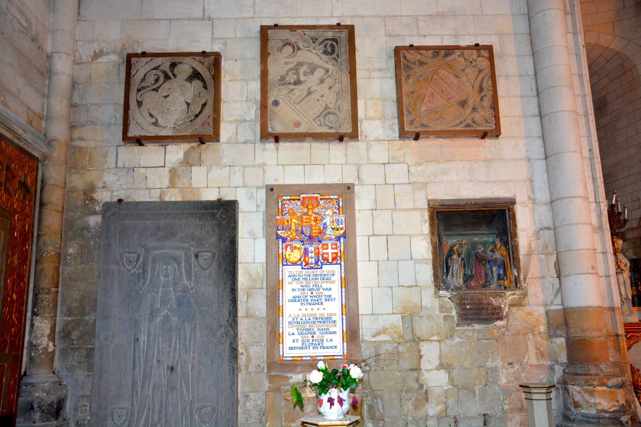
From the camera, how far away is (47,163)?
564 centimetres

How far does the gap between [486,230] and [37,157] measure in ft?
16.1

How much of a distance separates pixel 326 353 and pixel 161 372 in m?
1.68

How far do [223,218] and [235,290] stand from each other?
775mm

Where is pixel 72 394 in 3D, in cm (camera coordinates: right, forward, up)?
(-248, 534, -182)

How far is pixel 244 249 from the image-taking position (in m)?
5.68

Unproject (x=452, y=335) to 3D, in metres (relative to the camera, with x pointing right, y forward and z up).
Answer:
(1.38, 5.56, -1.28)

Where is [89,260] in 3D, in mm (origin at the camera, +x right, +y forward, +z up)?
(-2432, 5625, -494)

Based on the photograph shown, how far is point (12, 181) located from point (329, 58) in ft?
11.6

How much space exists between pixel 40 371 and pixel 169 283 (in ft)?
4.79

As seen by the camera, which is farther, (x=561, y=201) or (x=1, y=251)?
(x=561, y=201)

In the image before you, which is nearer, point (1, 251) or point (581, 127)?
point (1, 251)

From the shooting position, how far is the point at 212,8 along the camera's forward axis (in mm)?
6246

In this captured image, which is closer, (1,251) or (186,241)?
(1,251)

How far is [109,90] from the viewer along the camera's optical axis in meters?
6.03

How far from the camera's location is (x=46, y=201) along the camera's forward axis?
554 cm

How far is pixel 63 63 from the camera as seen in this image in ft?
19.5

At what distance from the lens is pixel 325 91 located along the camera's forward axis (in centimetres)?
601

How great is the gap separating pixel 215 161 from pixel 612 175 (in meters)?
7.05

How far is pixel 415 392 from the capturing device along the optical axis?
17.8 feet

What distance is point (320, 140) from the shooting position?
19.5ft
